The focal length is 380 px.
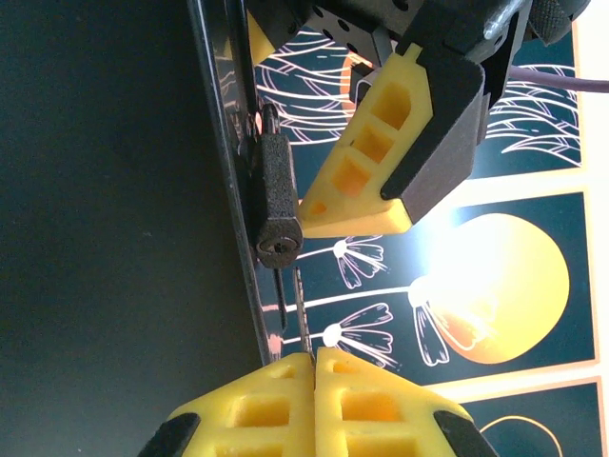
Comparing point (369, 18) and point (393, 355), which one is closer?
point (369, 18)

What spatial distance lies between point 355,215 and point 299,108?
1.799 ft

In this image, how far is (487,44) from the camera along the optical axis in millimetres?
91

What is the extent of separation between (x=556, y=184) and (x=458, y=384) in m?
0.39

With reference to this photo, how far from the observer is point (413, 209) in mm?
114

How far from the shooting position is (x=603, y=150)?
65.8 centimetres

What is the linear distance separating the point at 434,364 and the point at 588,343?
0.939 feet

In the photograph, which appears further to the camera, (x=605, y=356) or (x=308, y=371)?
(x=605, y=356)

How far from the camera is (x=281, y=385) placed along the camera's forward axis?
7.3cm

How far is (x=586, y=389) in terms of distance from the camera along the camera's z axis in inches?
26.68

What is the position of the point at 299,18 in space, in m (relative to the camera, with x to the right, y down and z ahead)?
(-0.002, -0.103, 0.181)

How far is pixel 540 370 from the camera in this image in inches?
26.43

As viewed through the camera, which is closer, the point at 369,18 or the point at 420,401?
the point at 420,401

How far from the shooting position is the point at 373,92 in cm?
10.2

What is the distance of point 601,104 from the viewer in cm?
65.3

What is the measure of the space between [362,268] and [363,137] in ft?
1.81

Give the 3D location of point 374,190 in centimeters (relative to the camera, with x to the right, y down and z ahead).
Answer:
(1.9, -1.1, 10.3)
